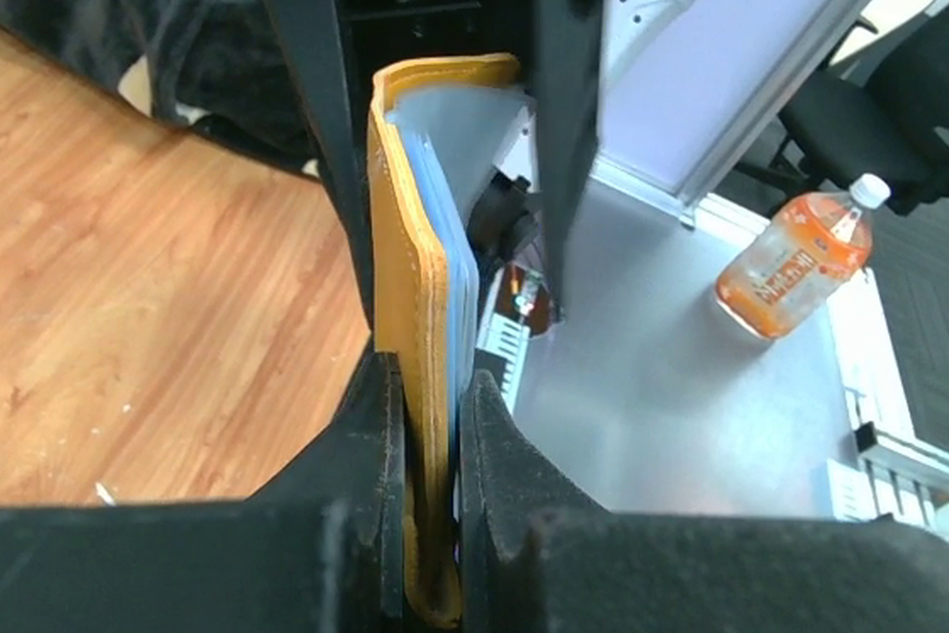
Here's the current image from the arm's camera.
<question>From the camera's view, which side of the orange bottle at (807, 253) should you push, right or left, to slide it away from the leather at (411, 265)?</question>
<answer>left</answer>
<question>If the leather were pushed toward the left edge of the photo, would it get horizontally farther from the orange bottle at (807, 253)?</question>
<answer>yes</answer>
